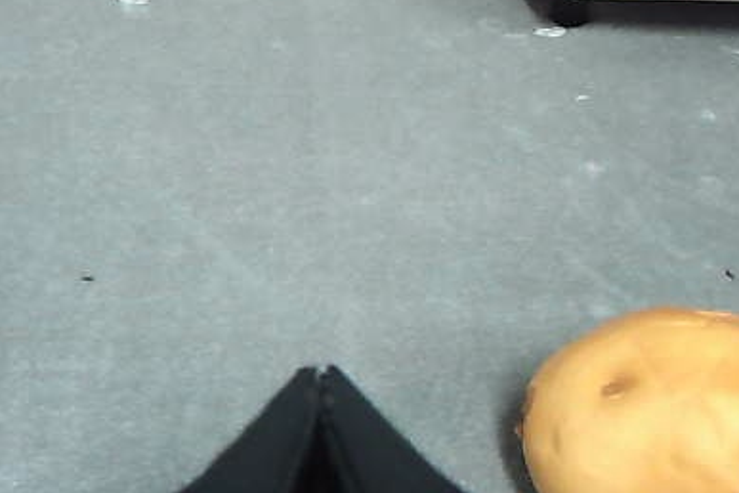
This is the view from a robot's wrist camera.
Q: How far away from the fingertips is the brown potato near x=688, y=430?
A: approx. 10.1 cm
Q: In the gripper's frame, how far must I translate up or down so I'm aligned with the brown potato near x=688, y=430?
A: down: 3.6 cm
